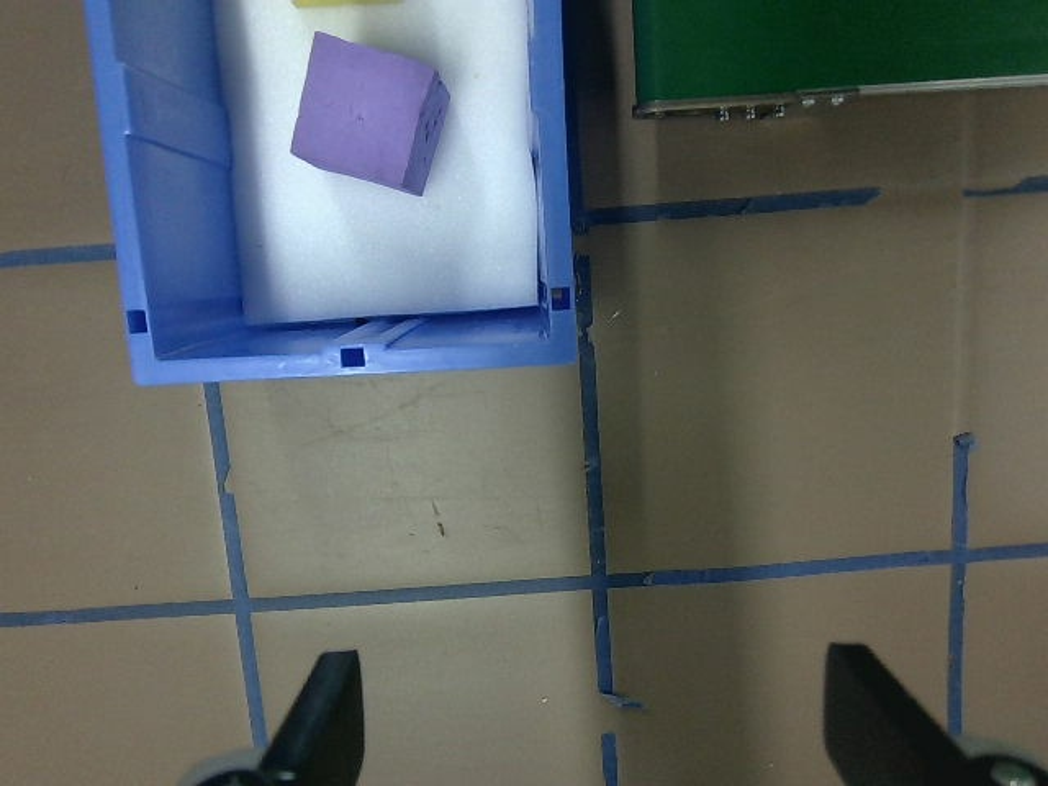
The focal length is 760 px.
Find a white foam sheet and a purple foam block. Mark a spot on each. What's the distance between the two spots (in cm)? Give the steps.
White foam sheet: at (336, 246), depth ≈ 43.7 cm
Purple foam block: at (372, 107), depth ≈ 37.0 cm
Difference in the image plane ≈ 6.5 cm
Depth difference = 43.7 − 37.0 = 6.7 cm
Distance = √(difference in the image plane² + depth difference²) = √(6.5² + 6.7²) = 9.3 cm
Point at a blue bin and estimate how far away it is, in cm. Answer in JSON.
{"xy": [154, 58], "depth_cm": 35.7}
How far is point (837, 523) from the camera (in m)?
0.503
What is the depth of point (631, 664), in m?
0.522
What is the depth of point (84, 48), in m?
0.454
